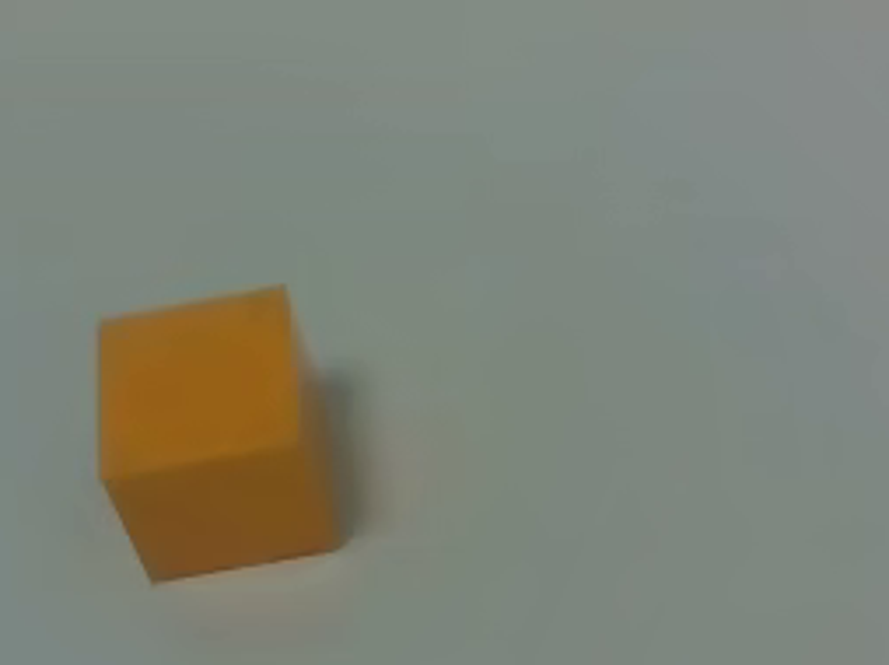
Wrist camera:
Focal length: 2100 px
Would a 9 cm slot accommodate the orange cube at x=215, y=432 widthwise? Yes
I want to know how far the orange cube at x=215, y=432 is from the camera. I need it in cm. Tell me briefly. From the viewpoint of this photo, the orange cube at x=215, y=432 is 41 cm away.
